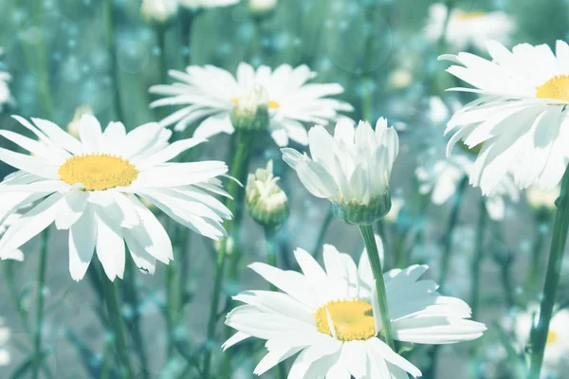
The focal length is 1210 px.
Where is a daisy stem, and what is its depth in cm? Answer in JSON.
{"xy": [378, 280], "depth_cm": 32.6}
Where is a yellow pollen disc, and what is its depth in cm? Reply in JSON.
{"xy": [98, 171], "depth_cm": 37.3}
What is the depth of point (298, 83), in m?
0.496
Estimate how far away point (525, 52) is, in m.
0.401
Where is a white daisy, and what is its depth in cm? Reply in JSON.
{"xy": [229, 91], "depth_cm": 48.5}
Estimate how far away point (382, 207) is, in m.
0.327
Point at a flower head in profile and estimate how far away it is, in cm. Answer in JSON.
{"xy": [345, 317], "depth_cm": 35.0}
